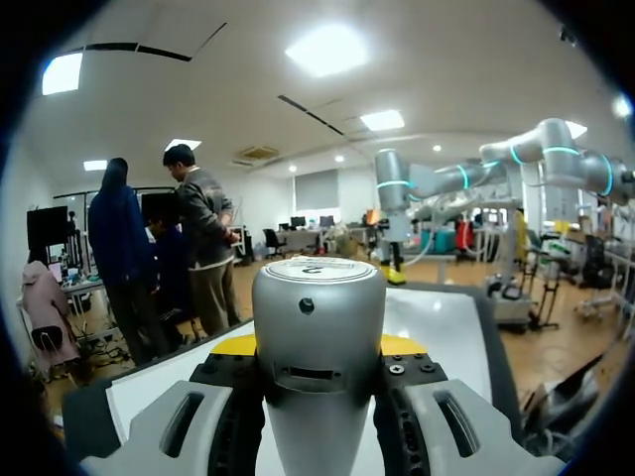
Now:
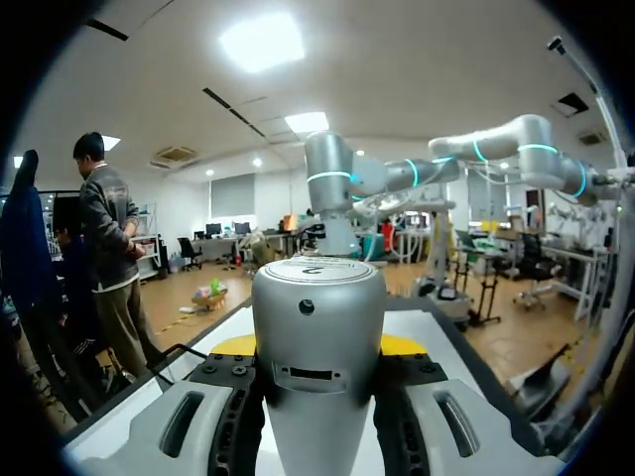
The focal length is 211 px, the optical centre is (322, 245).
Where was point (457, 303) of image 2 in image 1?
[519, 304]
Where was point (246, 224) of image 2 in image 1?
[330, 217]
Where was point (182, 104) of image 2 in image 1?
[259, 110]
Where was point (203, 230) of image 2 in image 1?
[288, 222]
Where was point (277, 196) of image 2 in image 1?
[360, 191]
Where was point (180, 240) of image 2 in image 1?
[265, 231]
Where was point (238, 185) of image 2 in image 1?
[322, 180]
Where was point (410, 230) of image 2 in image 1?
[487, 228]
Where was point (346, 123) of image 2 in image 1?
[419, 120]
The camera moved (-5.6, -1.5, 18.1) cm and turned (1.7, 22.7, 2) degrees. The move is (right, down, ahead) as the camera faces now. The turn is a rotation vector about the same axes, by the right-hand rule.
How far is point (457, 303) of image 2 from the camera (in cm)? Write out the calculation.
In image 1: (519, 304)
Lens distortion: too large to triangulate
Depth by eye ≈ 158.8 cm
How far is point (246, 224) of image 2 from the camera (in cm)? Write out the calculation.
In image 1: (330, 217)
Lens distortion: small
Without the rotation = (330, 217) rotated by (-1.7, -22.7, -2) degrees = (242, 223)
Parallax in x = 242 − 246 = -4 px, too small to triangulate
Depth by eye ≈ 506.3 cm
